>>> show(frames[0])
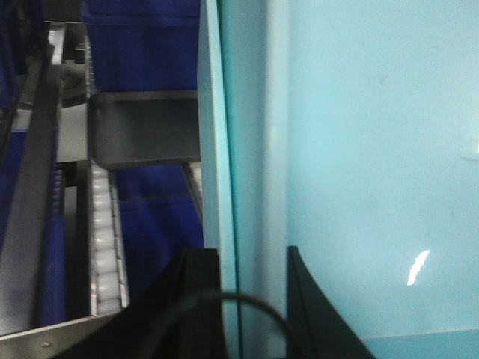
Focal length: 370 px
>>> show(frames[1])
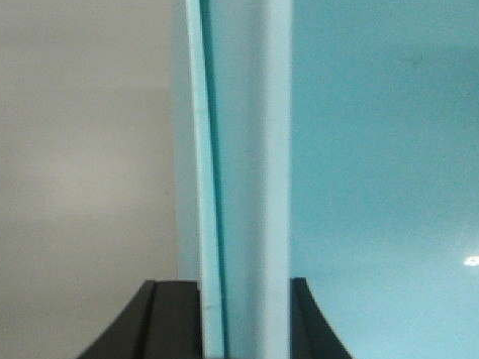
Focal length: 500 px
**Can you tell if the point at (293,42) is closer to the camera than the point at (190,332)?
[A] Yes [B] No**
[B]

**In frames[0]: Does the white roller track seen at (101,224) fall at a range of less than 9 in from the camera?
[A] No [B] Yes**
[A]

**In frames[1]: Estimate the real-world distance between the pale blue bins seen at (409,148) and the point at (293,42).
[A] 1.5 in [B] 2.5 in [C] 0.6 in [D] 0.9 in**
[B]

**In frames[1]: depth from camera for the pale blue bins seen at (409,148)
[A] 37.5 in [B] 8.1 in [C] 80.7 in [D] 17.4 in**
[B]

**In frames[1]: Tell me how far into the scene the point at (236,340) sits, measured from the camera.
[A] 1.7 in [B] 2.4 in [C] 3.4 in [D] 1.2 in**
[C]

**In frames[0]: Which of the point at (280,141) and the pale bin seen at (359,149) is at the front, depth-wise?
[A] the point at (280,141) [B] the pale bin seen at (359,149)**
[A]

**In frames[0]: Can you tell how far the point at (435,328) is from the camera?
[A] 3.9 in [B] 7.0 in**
[B]

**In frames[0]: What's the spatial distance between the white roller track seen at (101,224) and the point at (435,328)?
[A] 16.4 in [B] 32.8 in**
[A]

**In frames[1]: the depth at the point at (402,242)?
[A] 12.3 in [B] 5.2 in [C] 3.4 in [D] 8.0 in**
[D]

